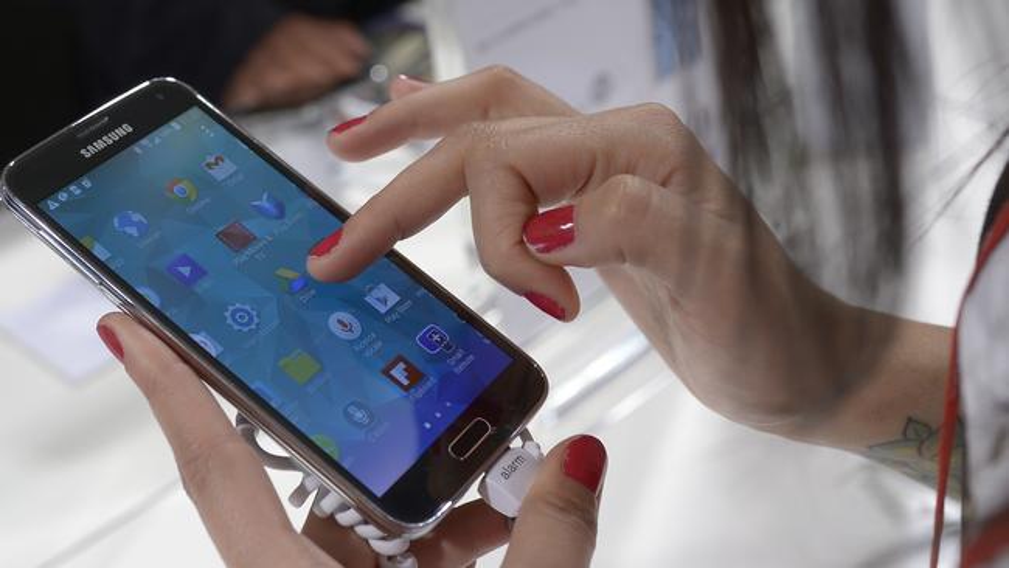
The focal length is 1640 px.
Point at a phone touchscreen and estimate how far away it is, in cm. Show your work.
Pixel: (267, 298)
Opposite edges: (104, 163), (444, 424)
Size in pixels = √((444 − 104)² + (424 − 163)²) = 429 px
True size ≈ 11.1 cm
Distance = focal length × true size ÷ size in pixels = 1640 × 11.1 ÷ 429 = 42.4 cm
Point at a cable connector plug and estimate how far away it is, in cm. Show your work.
Pixel: (511, 477)
Opposite edges: (494, 509), (533, 441)
Size in pixels = √((533 − 494)² + (509 − 441)²) = 78 px
True size ≈ 2.0 cm
Distance = focal length × true size ÷ size in pixels = 1640 × 2.0 ÷ 78 = 42.1 cm
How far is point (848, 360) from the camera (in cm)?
34.7
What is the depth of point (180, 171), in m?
0.434
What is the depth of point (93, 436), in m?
0.513
